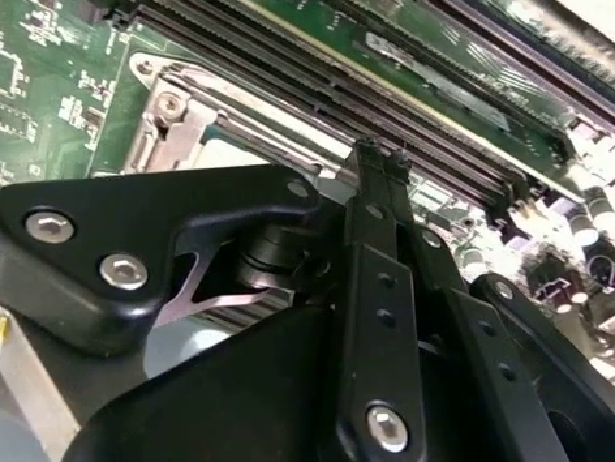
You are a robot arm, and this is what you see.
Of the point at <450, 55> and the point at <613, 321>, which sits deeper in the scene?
point at <613, 321>
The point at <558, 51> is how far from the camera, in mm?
142
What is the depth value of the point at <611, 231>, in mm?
185
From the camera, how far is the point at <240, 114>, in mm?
171
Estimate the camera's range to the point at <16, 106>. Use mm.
183
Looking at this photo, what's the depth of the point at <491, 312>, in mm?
96
